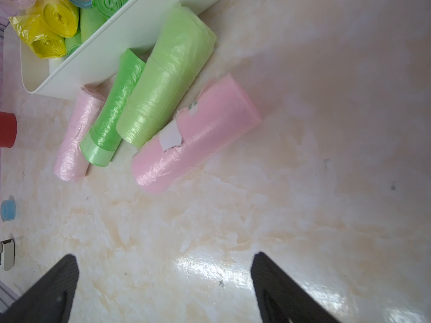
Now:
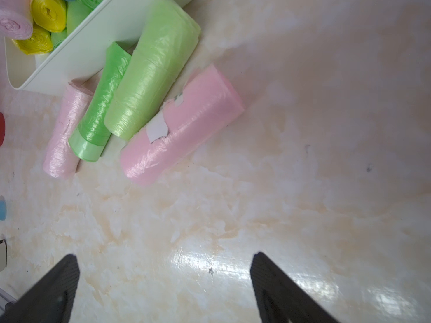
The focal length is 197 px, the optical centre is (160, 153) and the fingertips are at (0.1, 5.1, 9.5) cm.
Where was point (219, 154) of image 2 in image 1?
[233, 164]
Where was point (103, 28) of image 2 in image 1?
[118, 35]
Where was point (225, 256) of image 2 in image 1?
[237, 269]
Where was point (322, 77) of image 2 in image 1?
[342, 90]
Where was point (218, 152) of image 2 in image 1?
[231, 162]
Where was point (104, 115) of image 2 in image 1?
[116, 121]
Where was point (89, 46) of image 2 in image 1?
[103, 53]
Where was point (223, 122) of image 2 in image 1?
[238, 133]
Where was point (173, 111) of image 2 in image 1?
[188, 121]
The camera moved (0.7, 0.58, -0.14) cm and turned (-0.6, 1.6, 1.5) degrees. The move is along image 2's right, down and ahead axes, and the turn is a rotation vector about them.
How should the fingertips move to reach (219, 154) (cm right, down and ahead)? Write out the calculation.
In image 1: (233, 164)
Lens distortion: small
With the camera's turn undone = (233, 164) rotated by (0.6, -1.6, -1.5) degrees = (227, 160)
Disparity in x = 227 − 219 = 8 px, too small to triangulate
Depth ≈ 20.3 cm
Right of the camera = (x − centre x) × depth ÷ focal length = (219 − 160) × 20.3 ÷ 197 = 6.1 cm
Down from the camera = (y − centre y) × depth ÷ focal length = (154 − 153) × 20.3 ÷ 197 = 0.1 cm
From the fingertips = (right, down, depth) − fingertips = (6.1, 0.1, 20.3) − (0.1, 5.1, 9.5) = (6.0, -5.0, 10.8) cm
Would the fingertips close on that exact spot? no
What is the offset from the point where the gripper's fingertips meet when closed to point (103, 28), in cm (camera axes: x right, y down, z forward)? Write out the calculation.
In image 1: (118, 35)
Lens distortion: small
With the camera's turn undone = (118, 35) rotated by (0.6, -1.6, -1.5) degrees = (109, 33)
Disparity in x = 109 − 103 = 6 px, too small to triangulate
Depth ≈ 21.5 cm
Right of the camera ≈ -6.2 cm
Down from the camera ≈ -12.8 cm
From the fingertips = (right, down, depth) − fingertips = (-6.2, -12.8, 21.5) − (0.1, 5.1, 9.5) = (-6.3, -17.9, 12.0) cm
Would the fingertips close on that exact spot? no
